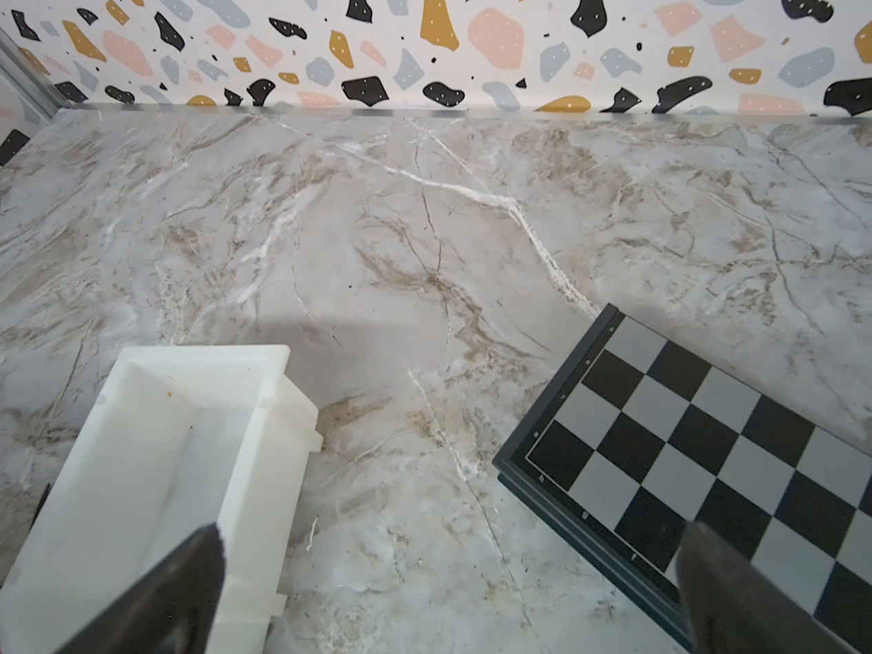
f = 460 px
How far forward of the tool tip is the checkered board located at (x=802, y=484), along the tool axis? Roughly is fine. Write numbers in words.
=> ten centimetres
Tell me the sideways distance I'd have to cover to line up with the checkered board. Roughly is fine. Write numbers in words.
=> seventeen centimetres to the right
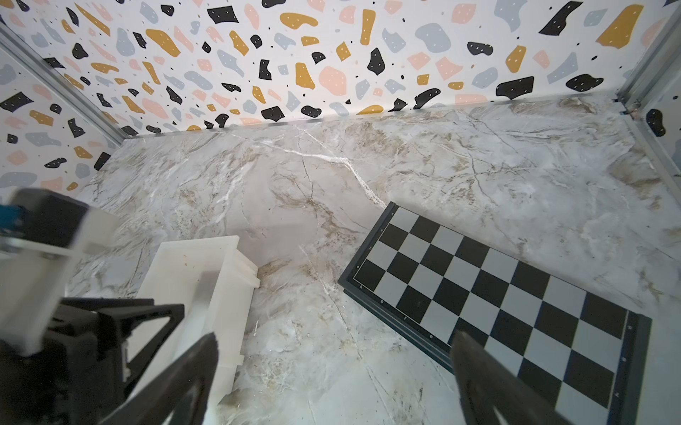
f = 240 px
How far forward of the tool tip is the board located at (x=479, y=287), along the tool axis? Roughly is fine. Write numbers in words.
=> twelve centimetres
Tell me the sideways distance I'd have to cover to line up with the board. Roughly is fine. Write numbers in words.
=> fourteen centimetres to the right
